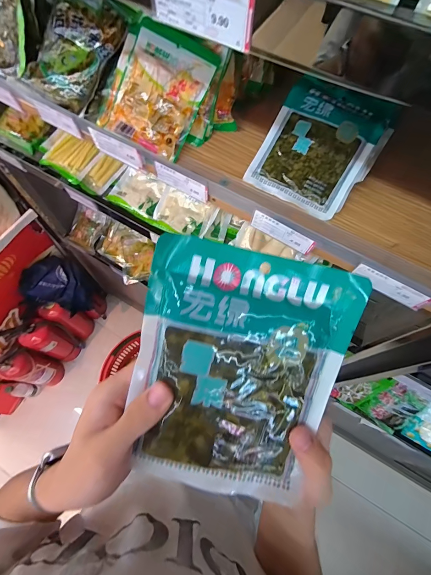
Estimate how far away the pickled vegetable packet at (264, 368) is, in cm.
20.4
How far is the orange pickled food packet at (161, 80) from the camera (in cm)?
43.9
